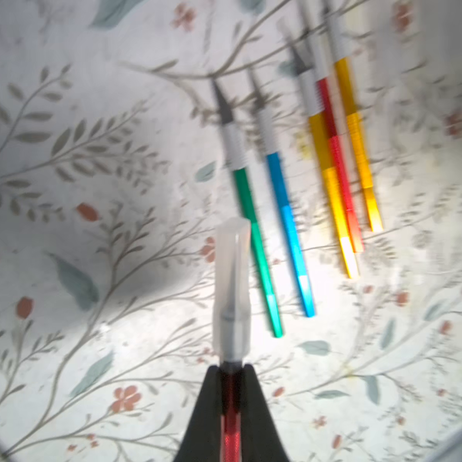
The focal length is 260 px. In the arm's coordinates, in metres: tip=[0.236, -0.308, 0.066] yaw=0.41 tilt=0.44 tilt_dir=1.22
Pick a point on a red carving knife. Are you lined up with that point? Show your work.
Red carving knife: pixel (230, 420)
Going straight down, the gripper lands at: (201, 319)
Gap right in the image ≈ -0.005 m (measured in the arm's xy plane; from this camera angle, the point appears right of the landing spot)
Gap up in the image ≈ -0.001 m
Image right, in the arm's axes = (cos(yaw), sin(yaw)) = (cos(0.41), sin(0.41)) = (0.917, 0.399)
Image up, in the arm's axes = (-sin(yaw), cos(yaw)) = (-0.399, 0.917)
Move = gap right · image right + gap up · image up = -0.005 · (0.917, 0.399) + (-0.001) · (-0.399, 0.917) = (-0.004, -0.003) m
Target = tip + move = (0.236, -0.308) + (-0.004, -0.003) = (0.232, -0.311) m
Length of the move = √((-0.004)² + (-0.003)²) = 0.005 m
Lined up (within 0.02 m)? 0.005 < 0.02, so yes
